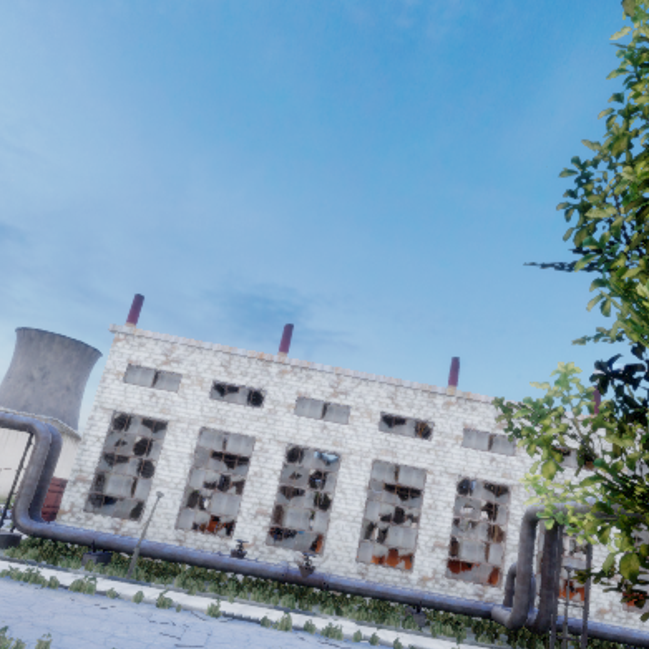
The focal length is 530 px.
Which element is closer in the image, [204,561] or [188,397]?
[204,561]

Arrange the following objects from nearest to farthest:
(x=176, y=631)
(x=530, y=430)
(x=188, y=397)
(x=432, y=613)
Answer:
1. (x=530, y=430)
2. (x=176, y=631)
3. (x=432, y=613)
4. (x=188, y=397)

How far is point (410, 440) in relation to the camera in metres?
27.1

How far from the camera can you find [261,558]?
982 inches

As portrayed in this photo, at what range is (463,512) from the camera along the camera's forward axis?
61.1 m

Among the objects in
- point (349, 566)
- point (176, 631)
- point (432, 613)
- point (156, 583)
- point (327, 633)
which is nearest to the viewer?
point (176, 631)

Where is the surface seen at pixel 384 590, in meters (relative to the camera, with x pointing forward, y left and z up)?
(20.43, -2.48, -10.92)

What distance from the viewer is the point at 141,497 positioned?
37.2 m

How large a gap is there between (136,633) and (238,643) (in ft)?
8.01

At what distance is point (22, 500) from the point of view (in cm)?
2182

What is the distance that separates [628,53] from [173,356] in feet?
87.5

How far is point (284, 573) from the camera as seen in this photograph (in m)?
20.6

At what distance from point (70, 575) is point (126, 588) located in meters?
2.30

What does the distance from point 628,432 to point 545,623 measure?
649 inches

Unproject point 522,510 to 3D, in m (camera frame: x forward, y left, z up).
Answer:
(25.72, -10.23, -9.65)

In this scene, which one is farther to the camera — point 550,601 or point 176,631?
point 550,601

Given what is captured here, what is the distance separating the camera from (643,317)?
190 inches

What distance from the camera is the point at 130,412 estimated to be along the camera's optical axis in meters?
27.6

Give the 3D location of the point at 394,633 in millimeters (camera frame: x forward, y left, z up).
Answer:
(17620, -2513, -11054)

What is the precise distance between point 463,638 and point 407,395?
12.4m

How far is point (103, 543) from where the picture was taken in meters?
21.2

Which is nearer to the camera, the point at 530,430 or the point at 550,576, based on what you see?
the point at 530,430

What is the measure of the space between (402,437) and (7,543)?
18150 millimetres
